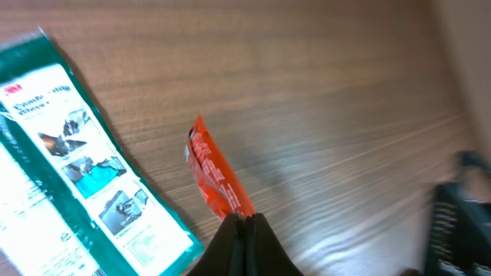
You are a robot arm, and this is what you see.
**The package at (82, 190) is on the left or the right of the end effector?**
left

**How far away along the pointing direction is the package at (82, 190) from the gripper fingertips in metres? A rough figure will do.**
0.13 m

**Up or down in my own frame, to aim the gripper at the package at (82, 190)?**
down

